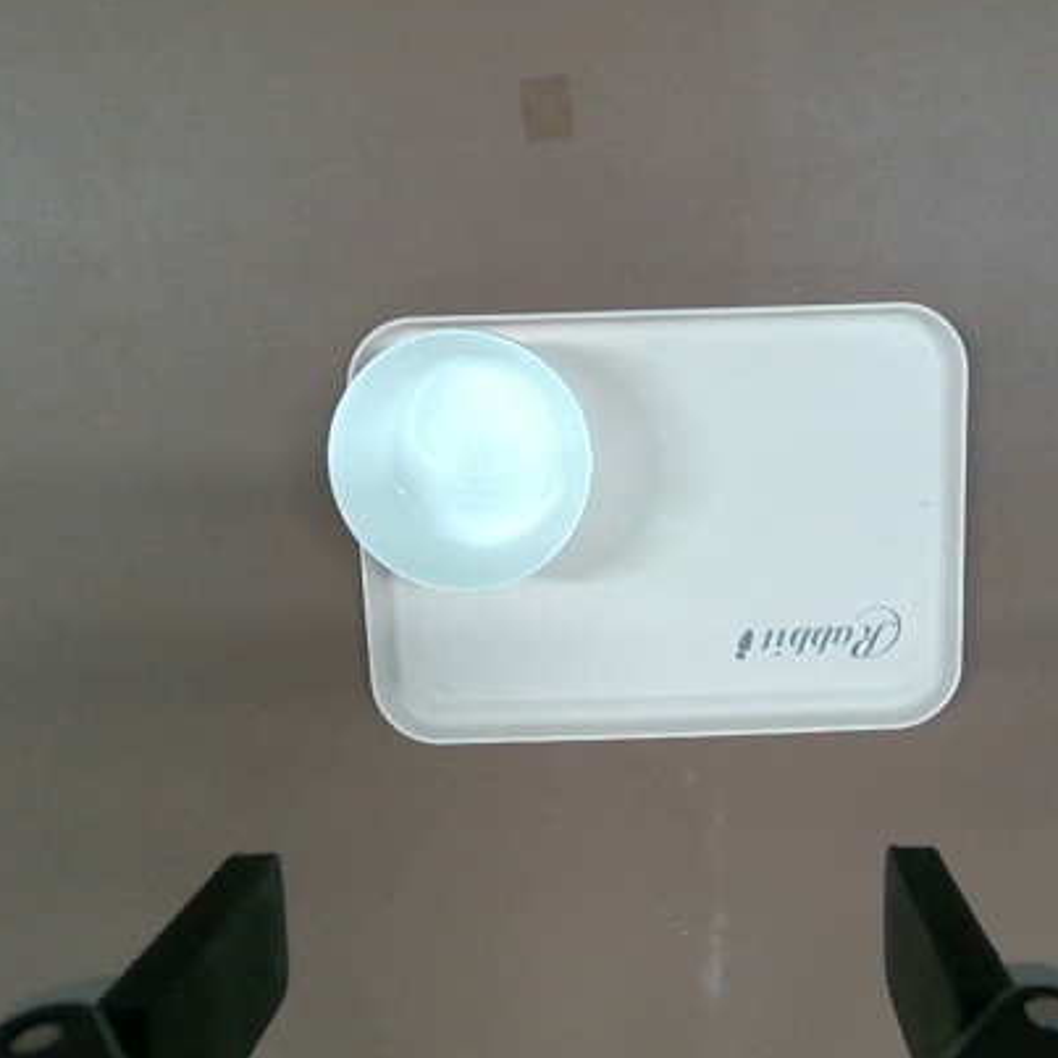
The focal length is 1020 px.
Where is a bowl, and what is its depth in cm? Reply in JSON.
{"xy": [463, 452], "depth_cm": 49.8}
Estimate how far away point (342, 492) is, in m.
0.455
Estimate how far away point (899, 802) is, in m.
0.547
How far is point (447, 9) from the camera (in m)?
0.479
